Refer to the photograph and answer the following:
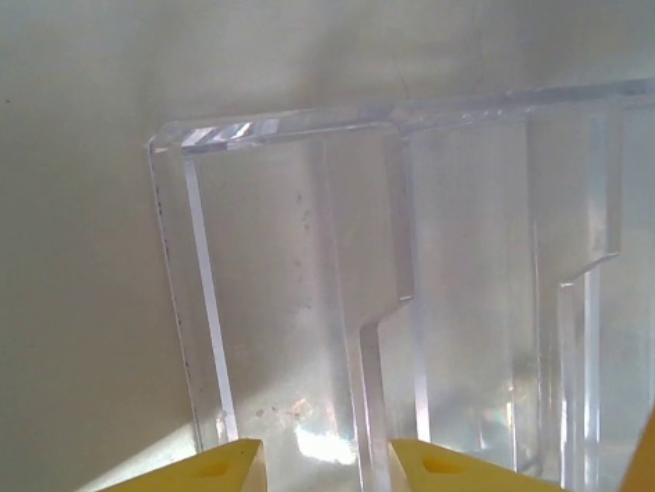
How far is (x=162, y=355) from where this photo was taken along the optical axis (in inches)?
3.84

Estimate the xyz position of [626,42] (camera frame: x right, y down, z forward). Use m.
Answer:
(0.081, -0.055, 0.150)

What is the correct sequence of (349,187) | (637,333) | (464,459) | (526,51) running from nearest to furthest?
(464,459) < (349,187) < (526,51) < (637,333)

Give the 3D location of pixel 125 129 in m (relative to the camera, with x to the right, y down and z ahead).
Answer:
(-0.034, -0.019, 0.090)

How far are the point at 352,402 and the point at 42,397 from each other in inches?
2.46

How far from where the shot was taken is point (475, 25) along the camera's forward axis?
124mm

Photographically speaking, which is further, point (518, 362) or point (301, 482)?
point (518, 362)

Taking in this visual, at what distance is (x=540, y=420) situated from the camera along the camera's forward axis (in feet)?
0.511

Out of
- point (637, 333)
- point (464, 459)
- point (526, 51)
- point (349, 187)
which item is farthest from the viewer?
point (637, 333)

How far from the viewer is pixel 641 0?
15.1 centimetres

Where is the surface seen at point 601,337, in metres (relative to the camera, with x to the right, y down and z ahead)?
(0.084, 0.028, 0.166)

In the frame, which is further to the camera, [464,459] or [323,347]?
[323,347]

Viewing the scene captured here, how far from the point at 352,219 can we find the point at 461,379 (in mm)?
54

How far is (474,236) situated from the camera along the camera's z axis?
132 millimetres

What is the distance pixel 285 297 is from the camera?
108 mm

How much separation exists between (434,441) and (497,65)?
92 millimetres

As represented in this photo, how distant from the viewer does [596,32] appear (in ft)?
0.472

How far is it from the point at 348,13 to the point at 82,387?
85 millimetres

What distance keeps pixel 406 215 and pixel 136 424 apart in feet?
0.227

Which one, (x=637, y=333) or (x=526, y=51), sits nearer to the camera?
(x=526, y=51)

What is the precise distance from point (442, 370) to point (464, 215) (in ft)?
0.125

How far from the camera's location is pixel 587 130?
14.7cm

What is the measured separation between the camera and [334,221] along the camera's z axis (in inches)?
4.38
